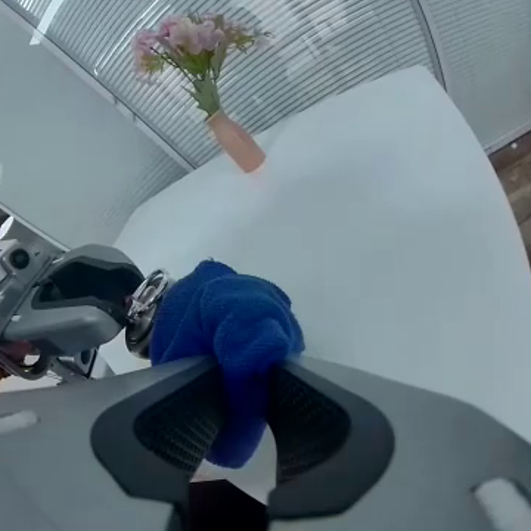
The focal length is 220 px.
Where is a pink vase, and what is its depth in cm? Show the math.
Position in the image: (232, 136)
Edge pixels: (211, 115), (259, 166)
Apparent size = √((259 - 211)² + (166 - 115)²) = 70 px
True size ≈ 12.6 cm
Distance from the camera = focal length · true size / apparent size = 220 · 12.6 / 70 = 39.6 cm
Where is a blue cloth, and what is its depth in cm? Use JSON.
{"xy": [226, 314], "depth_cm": 9.8}
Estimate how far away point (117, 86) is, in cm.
64.2
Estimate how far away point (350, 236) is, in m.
0.219
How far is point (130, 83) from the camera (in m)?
0.642
